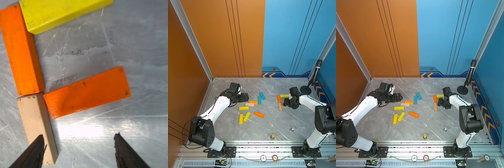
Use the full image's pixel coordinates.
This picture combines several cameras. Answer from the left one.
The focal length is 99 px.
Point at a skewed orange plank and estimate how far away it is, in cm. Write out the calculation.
Location: (87, 92)
Opposite edges: (46, 104), (127, 80)
Size in pixels = sqrt((127 - 46)^2 + (104 - 80)^2) = 84 px
Physical size: about 9.0 cm
Distance = focal length * physical size / size in pixels = 99 * 9.0 / 84 = 10.6 cm
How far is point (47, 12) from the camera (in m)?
0.098
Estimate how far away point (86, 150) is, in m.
0.132
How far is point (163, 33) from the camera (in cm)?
9.5
